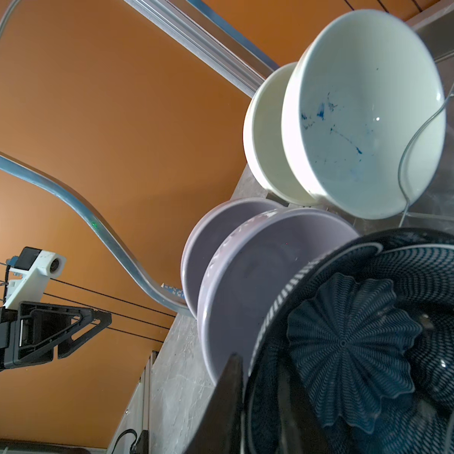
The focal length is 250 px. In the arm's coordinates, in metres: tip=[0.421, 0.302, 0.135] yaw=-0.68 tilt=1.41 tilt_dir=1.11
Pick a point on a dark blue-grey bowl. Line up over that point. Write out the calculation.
Dark blue-grey bowl: pixel (349, 346)
Going straight down, the gripper lands at: (376, 402)
Offset right in the picture ~ 0.006 m, after correcting for the viewing angle (in raw pixels, the point is left of the landing spot)
Offset up in the picture ~ 0.019 m
Picture right, in the arm's axes = (cos(yaw), sin(yaw)) = (cos(-0.68), sin(-0.68)) = (0.778, -0.629)
Picture up, in the arm's axes = (-sin(yaw), cos(yaw)) = (0.629, 0.778)
Move = offset right * picture right + offset up * picture up = 0.006 * (0.778, -0.629) + 0.019 * (0.629, 0.778) = (0.017, 0.011) m
Target = tip + move = (0.421, 0.302) + (0.017, 0.011) = (0.438, 0.313) m
Distance to move = sqrt(0.017**2 + 0.011**2) = 0.02025 m
Lined up before moving (within 0.02 m)? 0.02025 >= 0.02, so no
